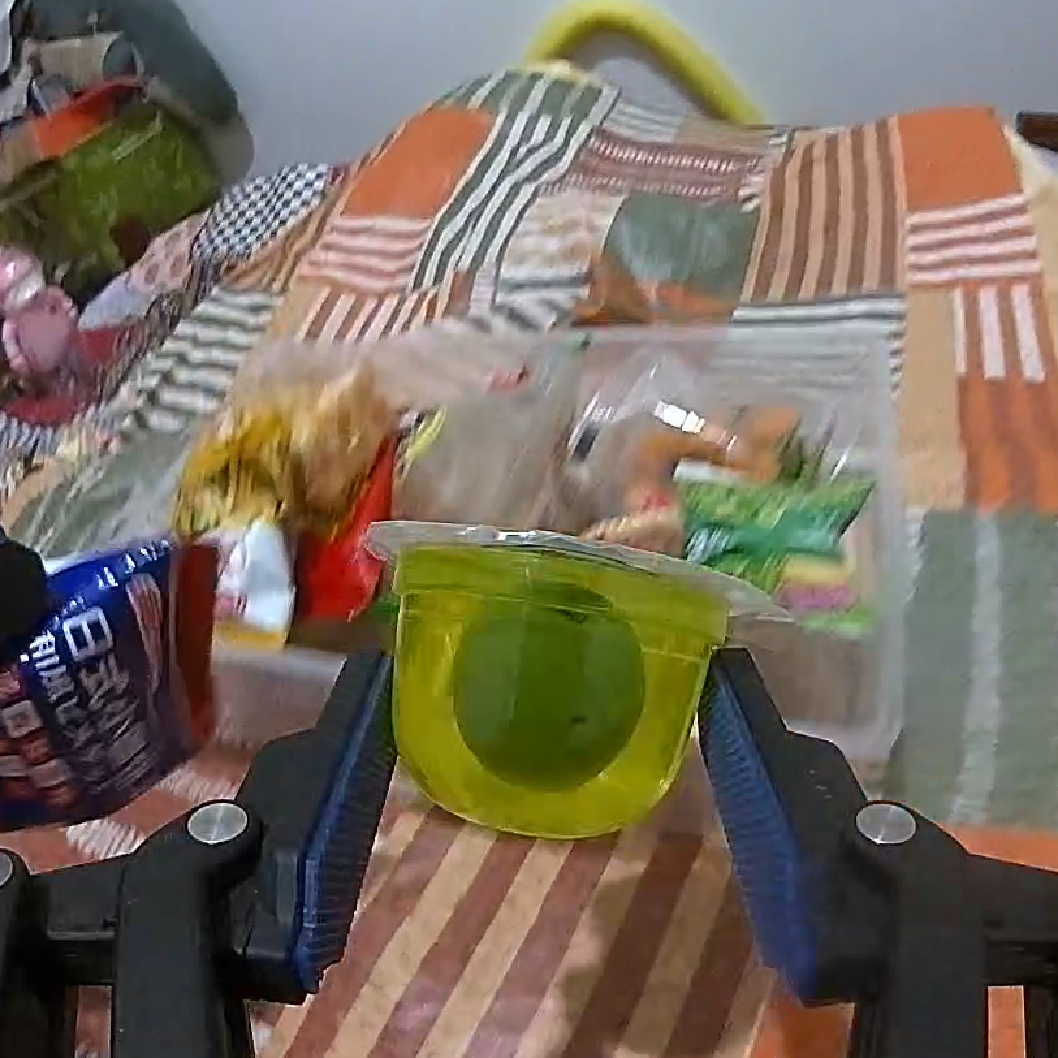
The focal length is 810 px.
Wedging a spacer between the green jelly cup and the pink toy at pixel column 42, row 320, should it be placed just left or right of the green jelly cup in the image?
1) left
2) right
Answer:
1)
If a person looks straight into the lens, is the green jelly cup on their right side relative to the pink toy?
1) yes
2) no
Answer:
2)
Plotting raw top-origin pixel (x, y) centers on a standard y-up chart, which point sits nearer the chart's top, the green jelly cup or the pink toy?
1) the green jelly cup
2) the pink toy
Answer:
1)
